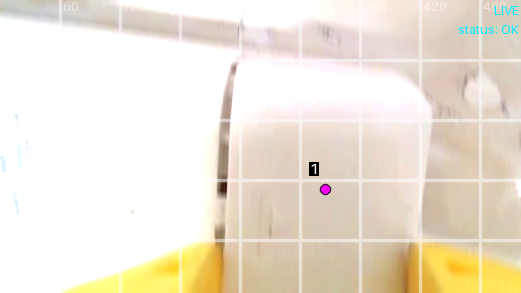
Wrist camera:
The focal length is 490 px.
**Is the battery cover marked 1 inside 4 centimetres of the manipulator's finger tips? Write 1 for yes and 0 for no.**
1

